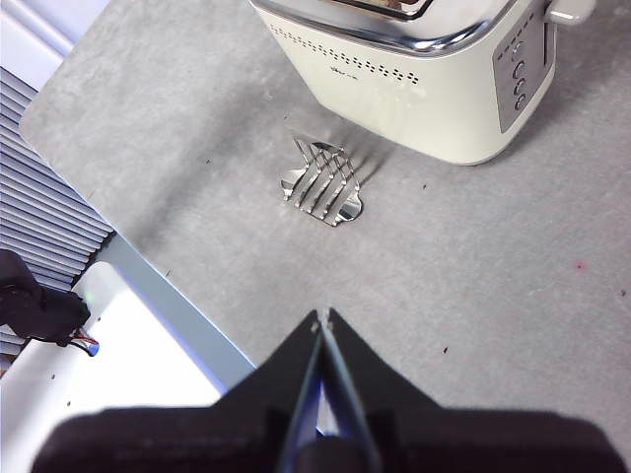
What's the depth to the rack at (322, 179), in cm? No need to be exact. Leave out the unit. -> 51
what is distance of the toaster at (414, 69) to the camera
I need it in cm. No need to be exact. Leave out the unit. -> 32
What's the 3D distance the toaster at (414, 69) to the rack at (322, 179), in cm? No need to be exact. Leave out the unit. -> 21
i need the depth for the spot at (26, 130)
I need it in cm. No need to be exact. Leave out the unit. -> 81
